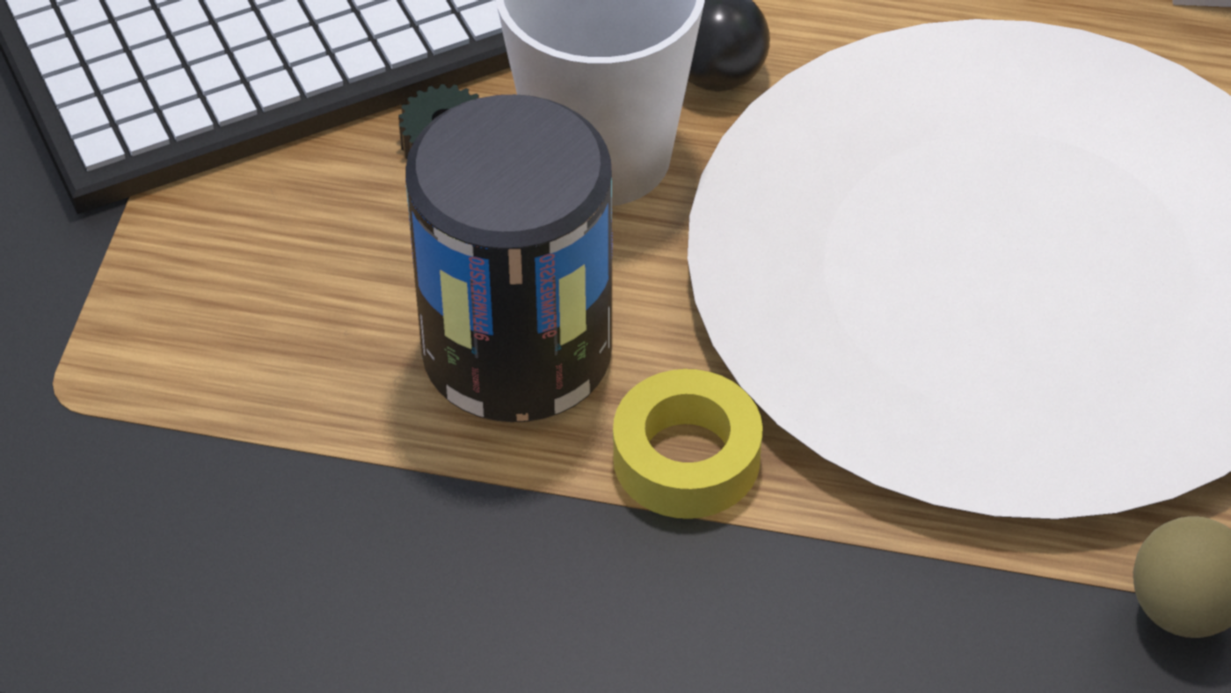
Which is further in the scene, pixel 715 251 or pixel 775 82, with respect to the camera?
pixel 775 82

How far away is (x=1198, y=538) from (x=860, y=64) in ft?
0.917

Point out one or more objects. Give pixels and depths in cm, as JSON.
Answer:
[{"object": "ball", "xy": [729, 45], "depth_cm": 111.0}]

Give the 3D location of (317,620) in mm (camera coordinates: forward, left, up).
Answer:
(980, 107, -99)

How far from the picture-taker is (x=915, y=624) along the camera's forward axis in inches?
38.51

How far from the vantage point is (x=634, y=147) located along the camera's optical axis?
107.1 cm

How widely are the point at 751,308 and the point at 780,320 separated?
0.48 inches

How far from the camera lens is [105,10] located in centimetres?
115.3

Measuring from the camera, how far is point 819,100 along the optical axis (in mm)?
1121

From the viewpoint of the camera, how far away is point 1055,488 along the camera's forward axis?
0.998m

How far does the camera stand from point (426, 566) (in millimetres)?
994

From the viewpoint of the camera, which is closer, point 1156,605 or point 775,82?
point 1156,605

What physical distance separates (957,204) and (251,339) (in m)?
0.289

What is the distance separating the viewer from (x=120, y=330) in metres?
1.062

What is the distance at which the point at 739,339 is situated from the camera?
1.041 metres

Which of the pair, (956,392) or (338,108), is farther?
(338,108)

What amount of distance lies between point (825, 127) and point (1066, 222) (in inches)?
4.17

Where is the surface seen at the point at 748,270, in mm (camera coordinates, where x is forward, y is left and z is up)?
(1065, -52, 30)
